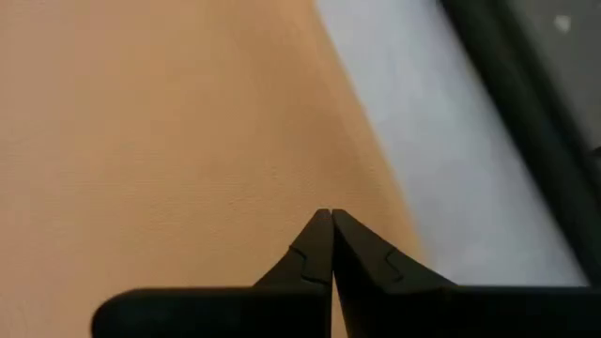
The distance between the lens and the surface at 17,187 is 150mm.
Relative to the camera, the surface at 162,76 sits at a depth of 156mm.
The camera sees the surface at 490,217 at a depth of 146mm.
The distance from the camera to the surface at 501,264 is 143mm.
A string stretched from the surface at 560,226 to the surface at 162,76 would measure 209mm.
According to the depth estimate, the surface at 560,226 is 144mm from the camera.
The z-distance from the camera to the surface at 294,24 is 158mm.
